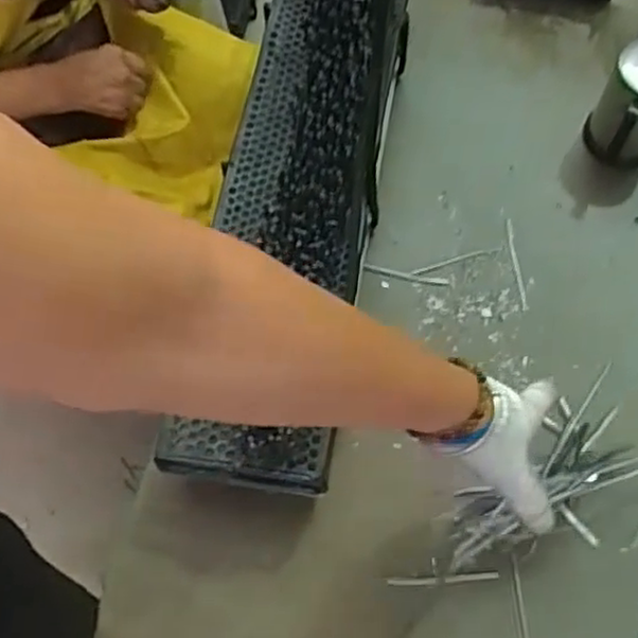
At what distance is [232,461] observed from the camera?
2.106ft

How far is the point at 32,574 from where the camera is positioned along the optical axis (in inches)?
28.72

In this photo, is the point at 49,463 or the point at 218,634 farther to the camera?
the point at 49,463

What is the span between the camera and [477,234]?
0.852 metres

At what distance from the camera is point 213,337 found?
311 millimetres

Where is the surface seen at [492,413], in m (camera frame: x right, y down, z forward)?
(0.105, 0.057, 0.449)

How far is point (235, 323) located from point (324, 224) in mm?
379

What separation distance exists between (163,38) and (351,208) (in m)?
0.464

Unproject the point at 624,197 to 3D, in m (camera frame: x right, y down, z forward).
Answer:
(0.342, -0.136, 0.840)

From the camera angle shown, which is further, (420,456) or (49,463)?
(49,463)

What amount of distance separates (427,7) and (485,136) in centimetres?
20.0

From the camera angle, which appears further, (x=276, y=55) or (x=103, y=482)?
(x=103, y=482)

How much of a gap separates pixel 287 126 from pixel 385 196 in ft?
0.469

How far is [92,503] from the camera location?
51.15 inches

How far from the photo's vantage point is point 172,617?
0.699 meters

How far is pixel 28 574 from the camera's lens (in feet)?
2.394

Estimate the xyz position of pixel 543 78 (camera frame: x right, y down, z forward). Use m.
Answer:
(0.273, -0.291, 0.925)

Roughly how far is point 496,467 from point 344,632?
0.985 feet

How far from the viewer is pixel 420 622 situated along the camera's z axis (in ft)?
2.226

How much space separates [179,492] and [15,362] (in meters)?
0.522

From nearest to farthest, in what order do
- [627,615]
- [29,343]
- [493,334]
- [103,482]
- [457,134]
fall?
[29,343] < [627,615] < [493,334] < [457,134] < [103,482]

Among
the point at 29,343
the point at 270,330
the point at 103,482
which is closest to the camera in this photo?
the point at 29,343

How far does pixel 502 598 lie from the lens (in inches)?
26.62
